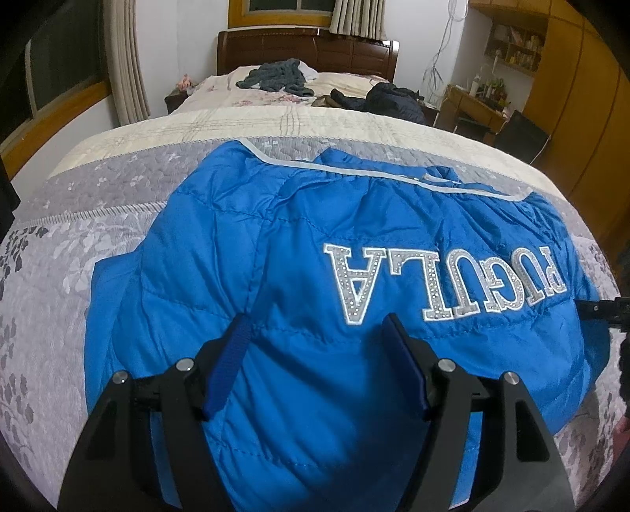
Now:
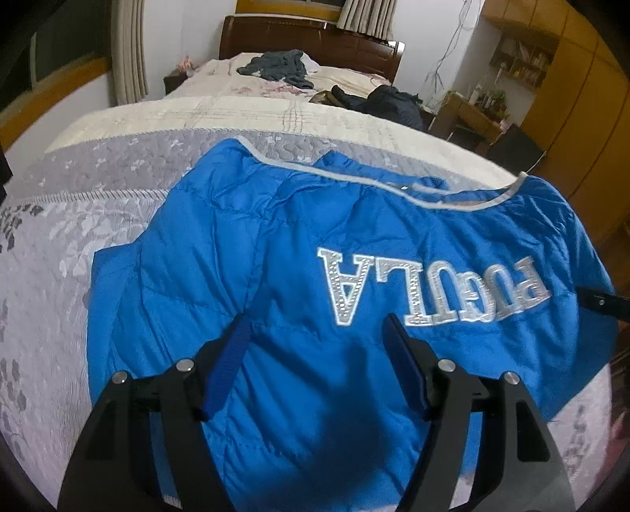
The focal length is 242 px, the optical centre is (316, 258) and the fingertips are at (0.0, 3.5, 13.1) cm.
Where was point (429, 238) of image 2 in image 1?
[445, 226]
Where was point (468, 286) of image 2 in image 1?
[492, 272]
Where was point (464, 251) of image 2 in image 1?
[486, 235]
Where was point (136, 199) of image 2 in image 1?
[134, 214]
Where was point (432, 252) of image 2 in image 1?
[449, 240]
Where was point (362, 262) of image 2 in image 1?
[373, 255]
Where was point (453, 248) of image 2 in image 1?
[472, 234]
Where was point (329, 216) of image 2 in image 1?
[335, 211]
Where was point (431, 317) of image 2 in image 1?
[452, 310]
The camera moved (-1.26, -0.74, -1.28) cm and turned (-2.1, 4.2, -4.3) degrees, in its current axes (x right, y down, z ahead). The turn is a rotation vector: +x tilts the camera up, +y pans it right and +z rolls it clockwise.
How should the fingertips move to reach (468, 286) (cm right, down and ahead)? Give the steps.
In image 1: (492, 272)
Lens distortion: too large to triangulate
Depth ≈ 15.3 cm
Right of the camera ≈ 11.3 cm
Down from the camera ≈ 2.1 cm
From the fingertips = (right, down, depth) - fingertips = (11.3, 2.1, 15.3) - (0.0, 3.5, 13.1) = (11.3, -1.4, 2.2) cm
If I closed now, would that point be between the fingertips? no
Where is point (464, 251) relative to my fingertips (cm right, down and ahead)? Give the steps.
In image 1: (486, 235)
Lens distortion: large, but it has little effect on this depth
Corrected for the turn = (486, 235) rotated by (2.1, -4.2, 4.3) degrees = (463, 239)
Shift in y = 239 - 251 = -12 px
Pixels from centre = 239 - 258 = -19 px
Depth = (focal length × move down - pixels from centre × move ahead) / shift = (242 × (-0.74) - (-19) × (-1.28)) / (-12) = (-179.08 - 24.32) / (-12) = -203.4 / (-12) = 16.9 cm
Right of the camera ≈ 11.9 cm
Down from the camera ≈ -0.5 cm
From the fingertips = (right, down, depth) - fingertips = (11.9, -0.5, 16.9) - (0.0, 3.5, 13.1) = (11.9, -4.0, 3.8) cm
If I closed now, would that point be between the fingertips? no
